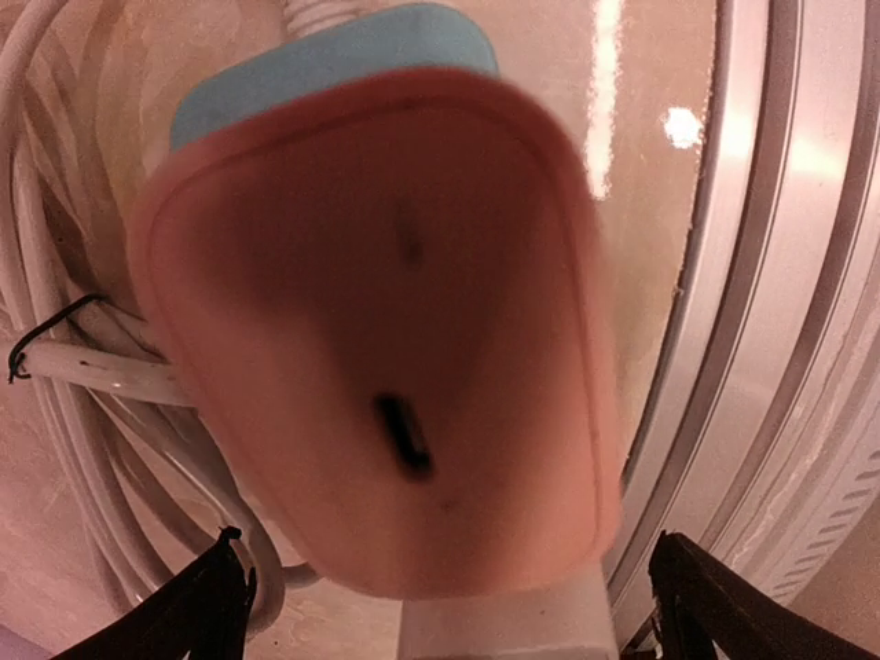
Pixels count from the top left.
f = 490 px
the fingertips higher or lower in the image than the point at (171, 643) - higher
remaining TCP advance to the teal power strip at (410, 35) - 0.029 meters
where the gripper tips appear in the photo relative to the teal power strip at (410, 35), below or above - below
